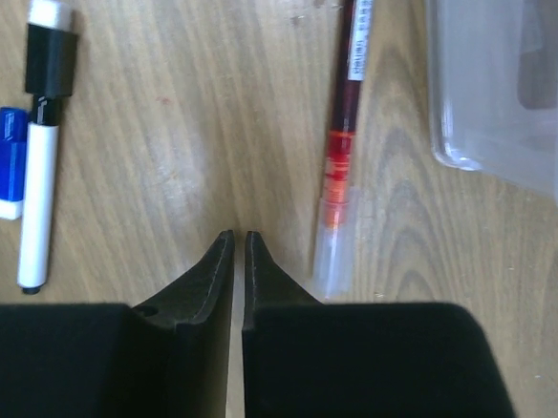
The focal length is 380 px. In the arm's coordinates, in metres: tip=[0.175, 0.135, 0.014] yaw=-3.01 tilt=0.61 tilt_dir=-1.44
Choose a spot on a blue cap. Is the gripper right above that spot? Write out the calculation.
Blue cap: at (7, 146)
Going straight down, the gripper lands at: (239, 236)
Offset right in the picture ≈ -0.082 m
Offset up in the picture ≈ 0.039 m
Picture right, in the arm's axes = (cos(yaw), sin(yaw)) = (cos(-3.01), sin(-3.01)) = (-0.991, -0.131)
Picture up, in the arm's axes = (-sin(yaw), cos(yaw)) = (0.131, -0.991)
Move = offset right * picture right + offset up * picture up = -0.082 * (-0.991, -0.131) + 0.039 * (0.131, -0.991) = (0.086, -0.028) m
Goal = tip + move = (0.175, 0.135) + (0.086, -0.028) = (0.261, 0.107) m
Distance to move = sqrt(0.086^2 + (-0.028)^2) = 0.090 m
Lined up (within 0.02 m)? 0.090 >= 0.02, so no
